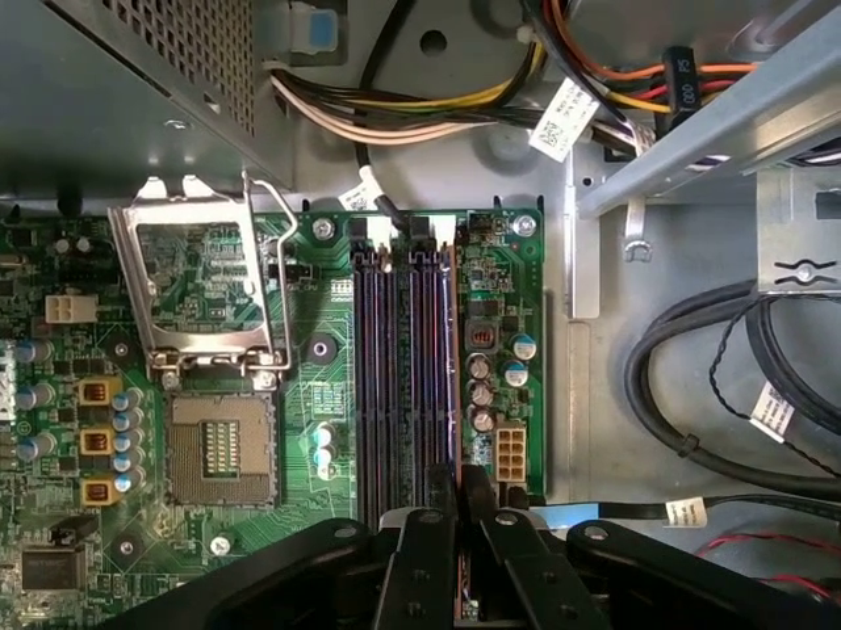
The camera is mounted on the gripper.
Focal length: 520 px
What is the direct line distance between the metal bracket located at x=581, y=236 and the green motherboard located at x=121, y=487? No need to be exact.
0.19m
